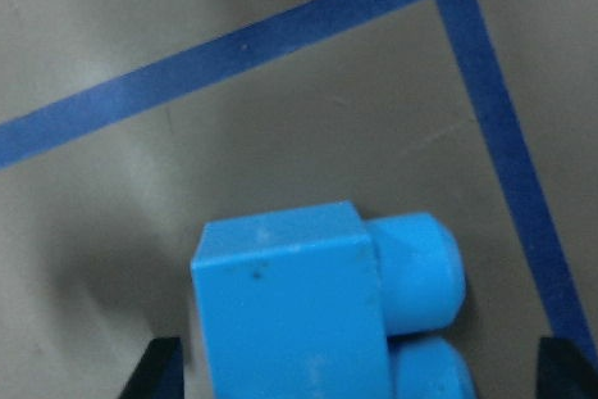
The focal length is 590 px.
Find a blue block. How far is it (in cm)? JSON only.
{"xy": [305, 290], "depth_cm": 12.2}
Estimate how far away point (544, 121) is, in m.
0.154
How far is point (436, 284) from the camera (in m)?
0.128
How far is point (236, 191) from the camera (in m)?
0.150
